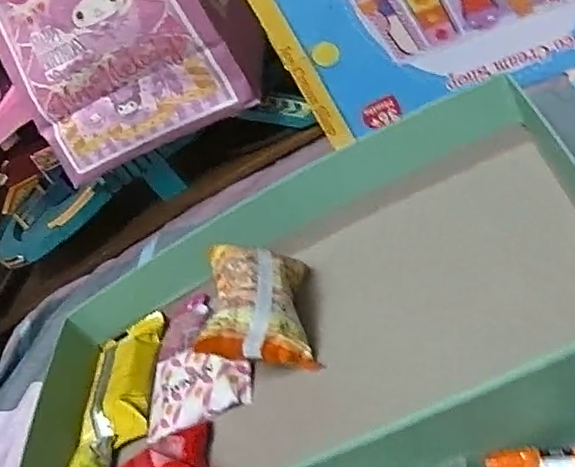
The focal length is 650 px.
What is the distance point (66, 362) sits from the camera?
47.7cm

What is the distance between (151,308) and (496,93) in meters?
0.298

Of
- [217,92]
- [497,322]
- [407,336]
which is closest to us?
[497,322]

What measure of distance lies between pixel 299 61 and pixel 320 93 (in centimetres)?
3.3

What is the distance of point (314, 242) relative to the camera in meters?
0.464

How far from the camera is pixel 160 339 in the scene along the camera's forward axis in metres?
0.494

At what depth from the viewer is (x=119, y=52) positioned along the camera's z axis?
53.0 cm

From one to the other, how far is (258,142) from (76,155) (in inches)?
7.07

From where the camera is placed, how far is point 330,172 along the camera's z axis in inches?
17.20

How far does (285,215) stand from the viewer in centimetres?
45.5

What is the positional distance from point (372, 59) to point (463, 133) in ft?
0.404

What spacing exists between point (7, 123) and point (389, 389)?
1.742 ft

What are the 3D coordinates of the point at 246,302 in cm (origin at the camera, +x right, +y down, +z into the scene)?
(-2.3, 3.8, 36.2)

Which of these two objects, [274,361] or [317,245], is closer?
[274,361]

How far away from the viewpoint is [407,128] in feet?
1.366

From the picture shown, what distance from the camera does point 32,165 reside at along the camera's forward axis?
2.604 feet

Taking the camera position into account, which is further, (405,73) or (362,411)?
(405,73)

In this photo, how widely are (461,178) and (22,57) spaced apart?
411 mm

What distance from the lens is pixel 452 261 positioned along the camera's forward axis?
36.6 cm

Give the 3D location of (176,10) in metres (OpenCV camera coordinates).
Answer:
(-0.096, -0.182, 0.500)

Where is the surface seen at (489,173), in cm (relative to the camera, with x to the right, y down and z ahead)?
(13.0, -4.2, 41.1)

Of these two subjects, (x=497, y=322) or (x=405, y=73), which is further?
(x=405, y=73)

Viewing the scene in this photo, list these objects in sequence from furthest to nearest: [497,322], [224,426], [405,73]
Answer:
1. [405,73]
2. [224,426]
3. [497,322]
